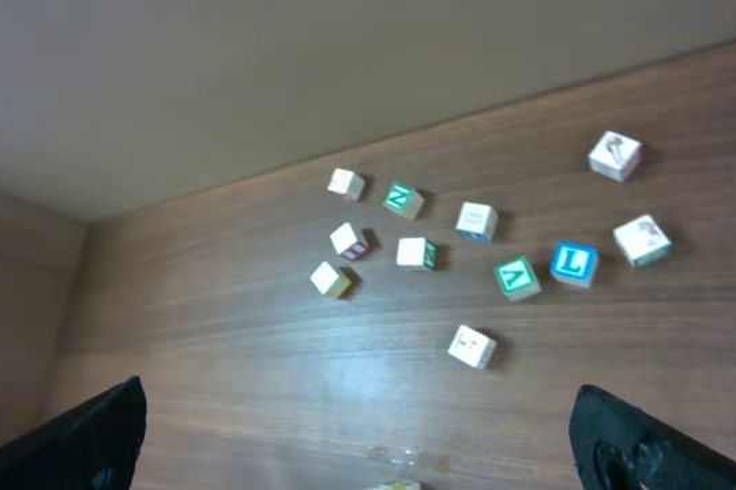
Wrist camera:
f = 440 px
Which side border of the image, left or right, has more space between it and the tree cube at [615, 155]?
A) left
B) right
A) left
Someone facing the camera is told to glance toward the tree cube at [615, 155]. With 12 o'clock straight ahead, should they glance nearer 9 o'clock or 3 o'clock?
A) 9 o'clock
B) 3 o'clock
A) 9 o'clock
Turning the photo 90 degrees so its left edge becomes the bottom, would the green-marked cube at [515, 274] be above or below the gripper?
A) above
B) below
A) above
